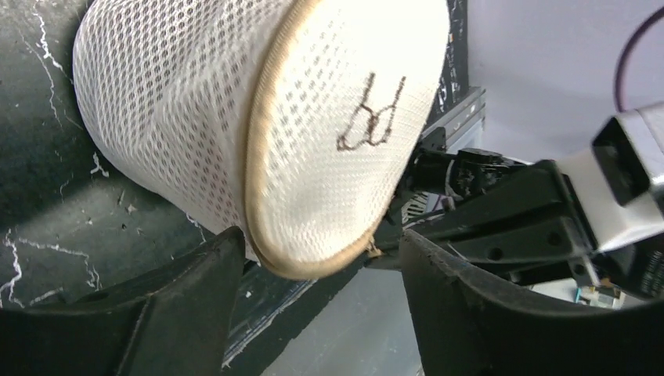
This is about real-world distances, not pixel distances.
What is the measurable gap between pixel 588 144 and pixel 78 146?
2.444 feet

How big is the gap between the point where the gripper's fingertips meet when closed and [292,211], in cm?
1.5

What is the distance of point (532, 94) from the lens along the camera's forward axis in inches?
24.17

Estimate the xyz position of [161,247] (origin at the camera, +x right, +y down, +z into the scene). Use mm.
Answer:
(-122, 42, 249)

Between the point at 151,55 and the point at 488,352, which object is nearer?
the point at 488,352

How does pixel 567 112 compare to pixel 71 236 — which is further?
pixel 567 112

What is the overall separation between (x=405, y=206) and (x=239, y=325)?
0.30m

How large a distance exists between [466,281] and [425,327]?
32mm

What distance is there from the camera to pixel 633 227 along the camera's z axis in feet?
0.59

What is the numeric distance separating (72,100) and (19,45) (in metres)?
0.03

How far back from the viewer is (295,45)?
0.12 meters

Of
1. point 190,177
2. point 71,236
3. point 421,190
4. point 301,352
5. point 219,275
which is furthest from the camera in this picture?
point 421,190

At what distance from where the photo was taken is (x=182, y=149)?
14.7 centimetres

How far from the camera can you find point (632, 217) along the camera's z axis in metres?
0.18

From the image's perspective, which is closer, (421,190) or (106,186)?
(106,186)

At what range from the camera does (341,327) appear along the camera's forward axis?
45.7 cm

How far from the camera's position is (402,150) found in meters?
0.21

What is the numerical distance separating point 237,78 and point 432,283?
0.312 ft

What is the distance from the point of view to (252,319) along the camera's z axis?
1.090ft

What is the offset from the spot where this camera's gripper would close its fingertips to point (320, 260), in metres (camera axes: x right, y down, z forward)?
(0.000, 0.019, 0.032)

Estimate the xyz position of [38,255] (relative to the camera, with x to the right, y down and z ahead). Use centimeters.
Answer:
(-16.8, 3.8, 19.5)

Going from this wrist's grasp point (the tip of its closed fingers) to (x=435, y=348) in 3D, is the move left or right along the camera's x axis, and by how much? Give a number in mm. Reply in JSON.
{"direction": "right", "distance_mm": 34}

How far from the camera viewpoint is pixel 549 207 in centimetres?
19.9

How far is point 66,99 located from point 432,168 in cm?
41.8

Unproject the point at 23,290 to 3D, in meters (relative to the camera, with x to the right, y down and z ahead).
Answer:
(-0.174, 0.057, 0.193)

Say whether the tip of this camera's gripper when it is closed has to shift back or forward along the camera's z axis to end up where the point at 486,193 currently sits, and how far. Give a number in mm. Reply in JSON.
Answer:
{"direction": "forward", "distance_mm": 68}

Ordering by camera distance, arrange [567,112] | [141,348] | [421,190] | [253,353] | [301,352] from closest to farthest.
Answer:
[141,348] → [253,353] → [301,352] → [421,190] → [567,112]
